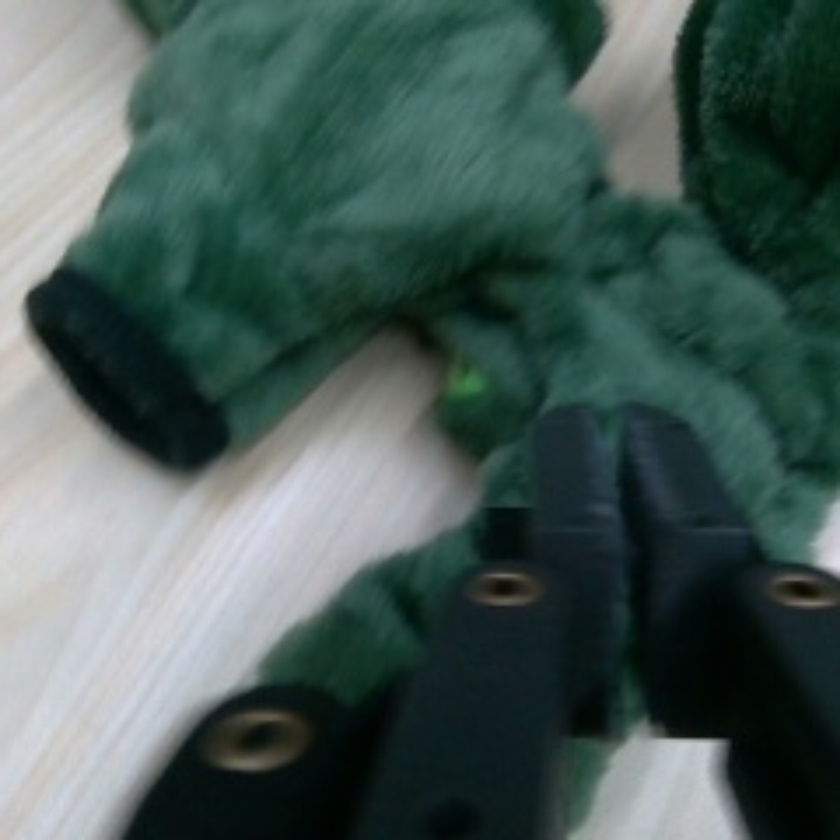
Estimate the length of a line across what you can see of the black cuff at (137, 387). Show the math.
True span ~ 4.8 cm
Opposite edges: (35, 286), (211, 461)
Span in pixels = sqrt((211 - 35)**2 + (461 - 286)**2) = 248 px
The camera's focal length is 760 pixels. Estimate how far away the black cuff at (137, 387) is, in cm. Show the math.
Distance = focal length * true span / span in pixels = 760 * 4.8 / 248 = 14.7 cm
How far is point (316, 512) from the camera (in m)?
0.171
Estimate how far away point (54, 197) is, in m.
0.204
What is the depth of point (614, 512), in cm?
8.5
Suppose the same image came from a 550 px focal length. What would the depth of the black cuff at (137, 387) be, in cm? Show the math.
Distance = focal length * true span / span in pixels = 550 * 4.8 / 248 = 10.6 cm
